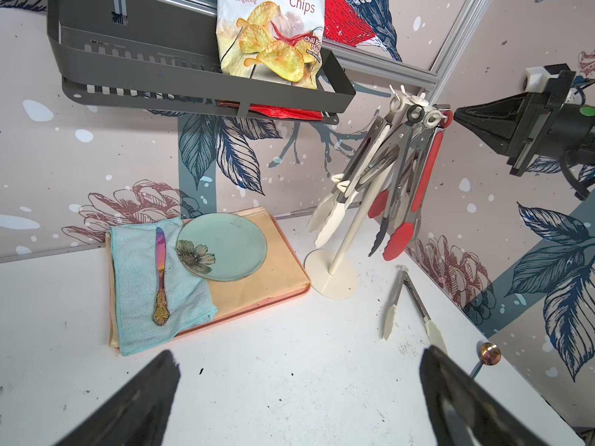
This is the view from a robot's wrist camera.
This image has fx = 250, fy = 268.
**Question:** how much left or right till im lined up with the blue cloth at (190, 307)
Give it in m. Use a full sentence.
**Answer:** The lateral offset of the blue cloth at (190, 307) from the gripper fingertips is 0.180 metres to the left.

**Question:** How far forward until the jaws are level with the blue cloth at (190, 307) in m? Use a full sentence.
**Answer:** The forward offset of the blue cloth at (190, 307) from the gripper's fingertips along the gripper's pointing direction is 0.261 metres.

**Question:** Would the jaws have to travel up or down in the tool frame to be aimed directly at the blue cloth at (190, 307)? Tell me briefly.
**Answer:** The gripper should go down.

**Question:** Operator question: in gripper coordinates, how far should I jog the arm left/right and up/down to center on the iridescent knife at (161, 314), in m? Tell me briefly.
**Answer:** Move 0.231 metres to the left and 0.248 metres down.

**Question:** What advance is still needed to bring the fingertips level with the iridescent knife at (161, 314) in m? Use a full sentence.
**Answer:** The approach-axis offset between the TCP and the iridescent knife at (161, 314) is 0.254 metres.

